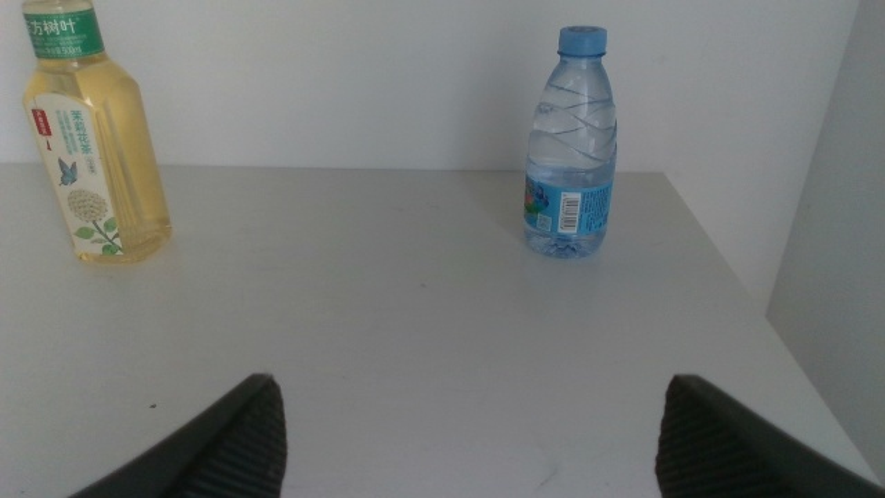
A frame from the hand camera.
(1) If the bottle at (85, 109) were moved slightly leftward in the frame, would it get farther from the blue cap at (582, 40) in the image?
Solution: yes
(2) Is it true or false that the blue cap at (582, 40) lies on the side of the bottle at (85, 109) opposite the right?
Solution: false
